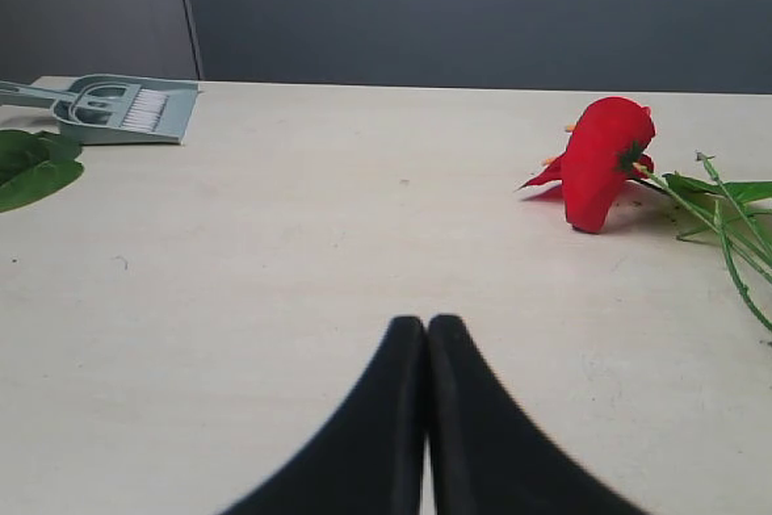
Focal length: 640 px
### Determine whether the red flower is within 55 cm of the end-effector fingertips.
Yes.

